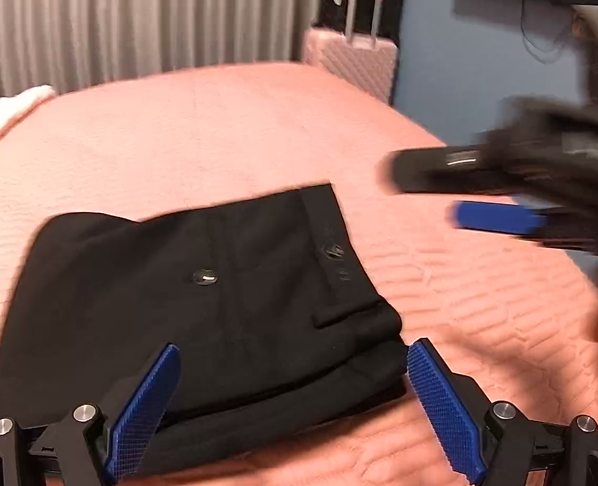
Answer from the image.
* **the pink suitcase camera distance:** 129.6 cm
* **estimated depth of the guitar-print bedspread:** Not in the image
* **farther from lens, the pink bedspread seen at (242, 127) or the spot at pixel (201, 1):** The spot at pixel (201, 1)
